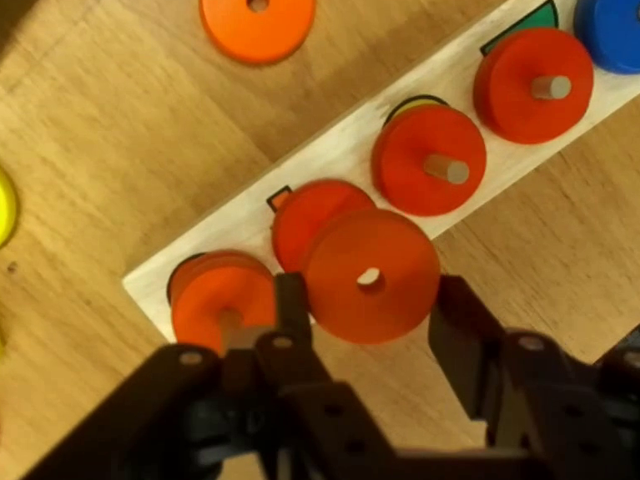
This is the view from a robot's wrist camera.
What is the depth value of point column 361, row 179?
roughly 21 centimetres

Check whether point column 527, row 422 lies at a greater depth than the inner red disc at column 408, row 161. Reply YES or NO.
NO

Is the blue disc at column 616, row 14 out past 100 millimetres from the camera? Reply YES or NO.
YES

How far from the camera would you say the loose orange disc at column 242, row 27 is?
roughly 19 centimetres

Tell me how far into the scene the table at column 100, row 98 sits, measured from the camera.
roughly 20 centimetres

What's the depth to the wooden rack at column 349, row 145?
roughly 21 centimetres

